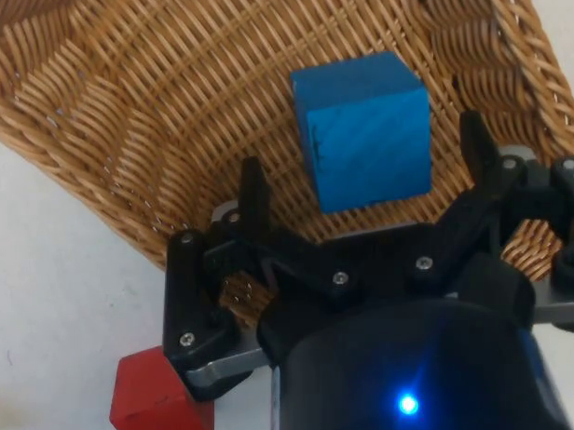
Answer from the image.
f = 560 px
depth of the blue cube at x=365, y=131
A: 14 in
B: 9 in
B
I want to know how far the red cube at x=155, y=401 is from the spot at x=550, y=79.
A: 21 in
B: 6 in
C: 3 in
D: 11 in
D
What distance is the spot at x=550, y=79 from the camera at?
A: 19 in
B: 9 in
C: 5 in
D: 38 in
B
depth of the spot at x=81, y=249
A: 25 in
B: 13 in
B
